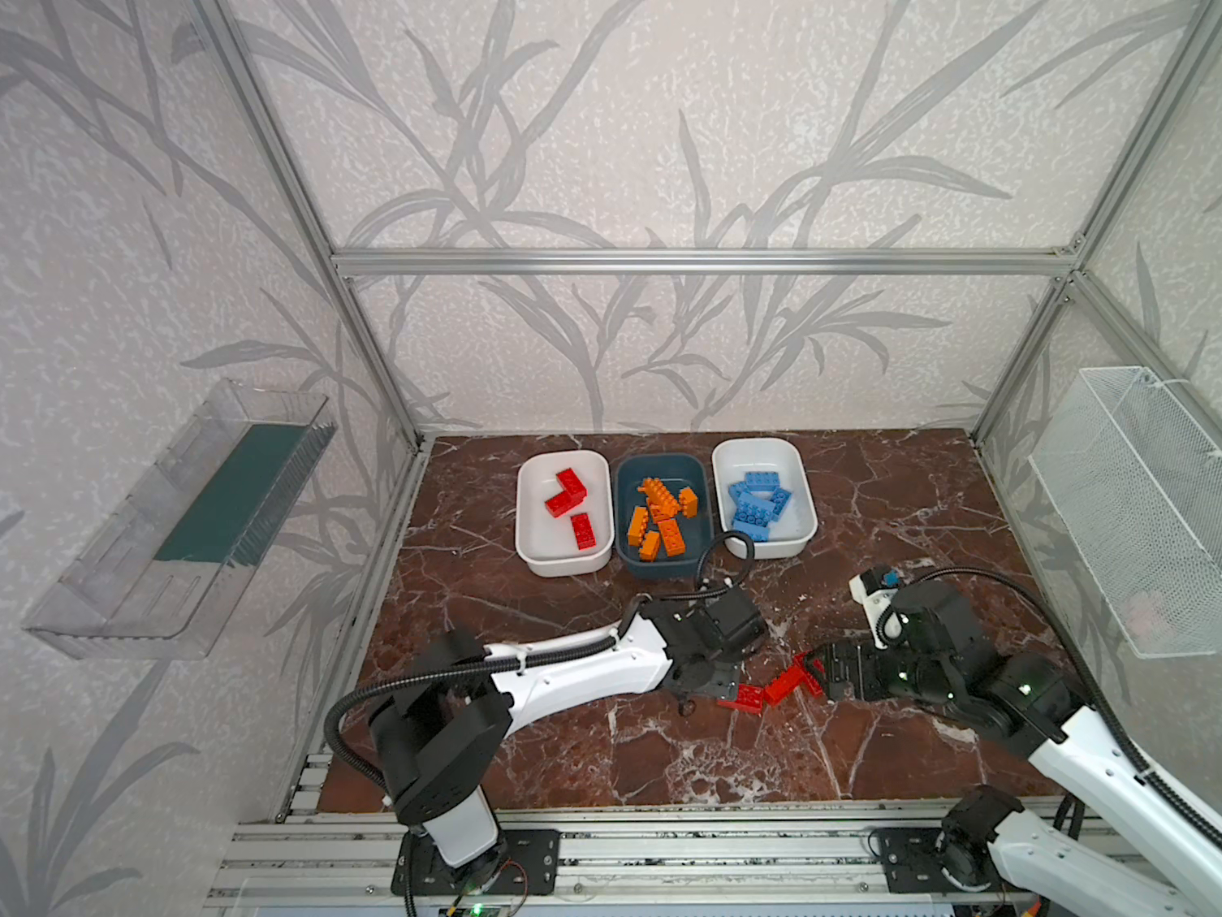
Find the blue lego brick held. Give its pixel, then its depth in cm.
(756, 482), 113.2 cm
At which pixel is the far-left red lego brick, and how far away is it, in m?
(562, 503), 1.095 m
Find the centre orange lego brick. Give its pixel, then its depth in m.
(648, 552), 1.015 m
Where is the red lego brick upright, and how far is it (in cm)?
(573, 495), 109.1 cm
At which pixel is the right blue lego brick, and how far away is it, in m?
(738, 491), 1.107 m
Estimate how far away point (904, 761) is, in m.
0.832
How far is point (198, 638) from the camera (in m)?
0.559
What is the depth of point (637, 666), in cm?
55.2
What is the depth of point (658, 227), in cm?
93.8
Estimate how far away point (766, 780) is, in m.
0.817
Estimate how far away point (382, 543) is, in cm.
111.7
